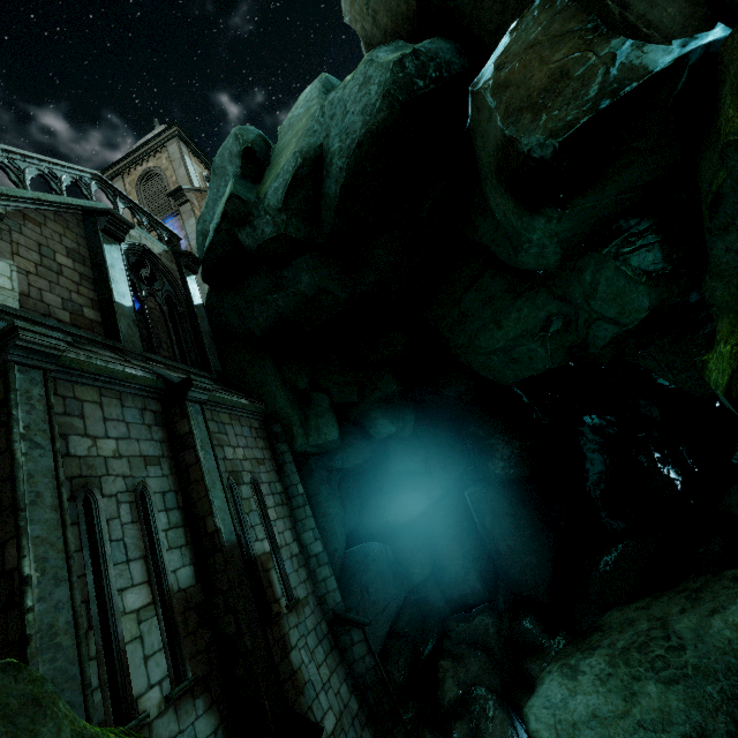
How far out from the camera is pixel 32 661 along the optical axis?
355 centimetres

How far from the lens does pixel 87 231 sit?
31.6ft

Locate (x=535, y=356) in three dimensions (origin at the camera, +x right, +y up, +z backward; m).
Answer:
(4.58, 0.33, -10.14)

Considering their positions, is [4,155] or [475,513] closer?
[4,155]

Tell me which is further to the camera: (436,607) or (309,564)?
(436,607)

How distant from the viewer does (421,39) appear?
7359 mm

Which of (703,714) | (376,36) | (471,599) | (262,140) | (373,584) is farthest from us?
(471,599)

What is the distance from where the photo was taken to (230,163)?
32.5 feet

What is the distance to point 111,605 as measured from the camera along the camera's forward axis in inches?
197

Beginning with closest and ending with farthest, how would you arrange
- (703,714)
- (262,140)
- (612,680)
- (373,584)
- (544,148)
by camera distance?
(544,148) < (703,714) < (612,680) < (262,140) < (373,584)

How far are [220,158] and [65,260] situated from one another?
4682 mm

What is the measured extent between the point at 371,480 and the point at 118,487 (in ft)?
38.2

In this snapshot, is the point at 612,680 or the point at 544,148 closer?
the point at 544,148

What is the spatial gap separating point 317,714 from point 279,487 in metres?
4.97

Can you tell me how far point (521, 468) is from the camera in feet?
57.0

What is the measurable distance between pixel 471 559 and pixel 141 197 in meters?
26.1

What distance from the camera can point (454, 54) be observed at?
7.18 m

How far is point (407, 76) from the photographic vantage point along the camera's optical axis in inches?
277

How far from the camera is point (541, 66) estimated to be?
18.0 ft

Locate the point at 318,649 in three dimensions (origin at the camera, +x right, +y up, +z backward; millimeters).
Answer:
(-1168, -6539, -8594)

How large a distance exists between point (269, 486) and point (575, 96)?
1026 cm

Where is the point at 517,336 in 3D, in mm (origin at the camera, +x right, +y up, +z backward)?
(4110, 911, -10234)

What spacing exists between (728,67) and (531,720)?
10.6m
